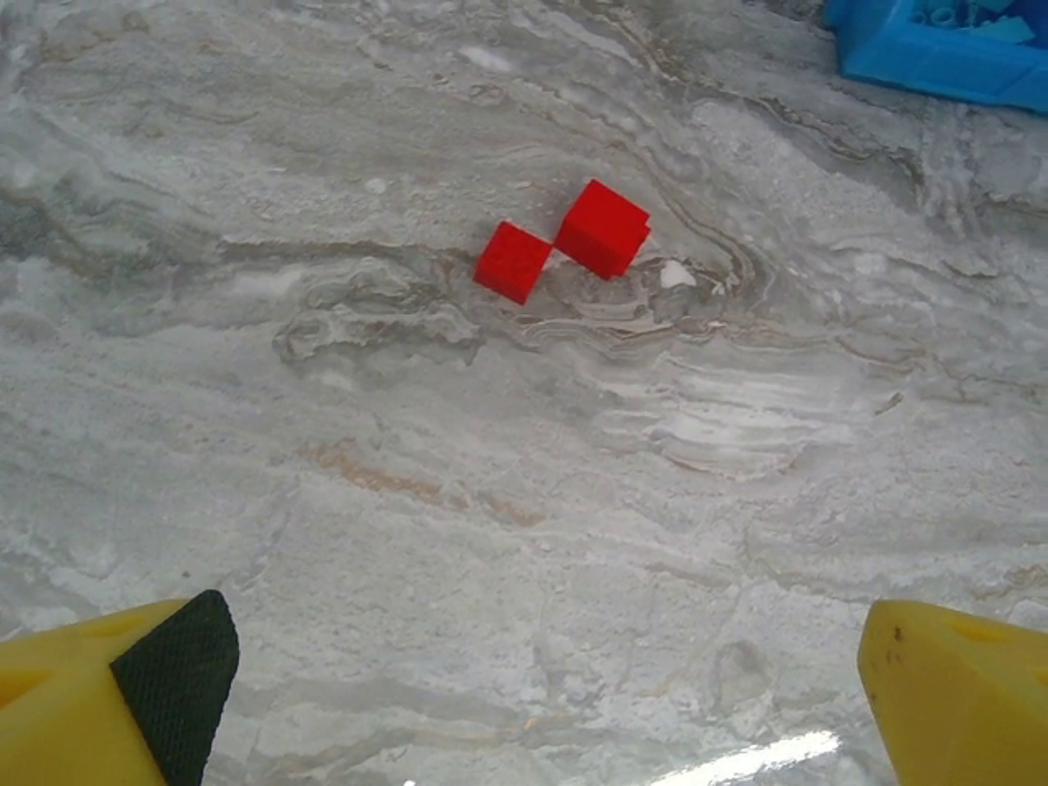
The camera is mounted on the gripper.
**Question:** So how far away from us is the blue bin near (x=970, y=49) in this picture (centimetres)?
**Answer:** Approximately 39.4 centimetres.

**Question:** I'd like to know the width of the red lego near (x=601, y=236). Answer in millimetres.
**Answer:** Somewhere near 42 millimetres.

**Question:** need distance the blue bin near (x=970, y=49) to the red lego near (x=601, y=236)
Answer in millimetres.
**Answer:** Approximately 274 millimetres.

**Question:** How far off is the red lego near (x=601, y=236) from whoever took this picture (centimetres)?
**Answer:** Roughly 34.1 centimetres.

